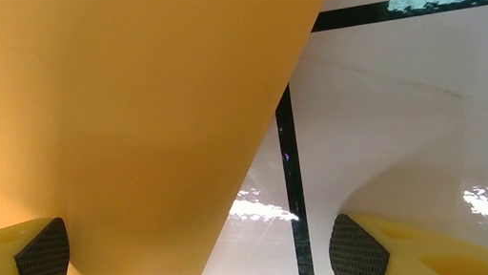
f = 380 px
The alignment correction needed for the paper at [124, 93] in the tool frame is 19 mm to the left and 31 mm up.
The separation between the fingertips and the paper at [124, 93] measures 40 mm.
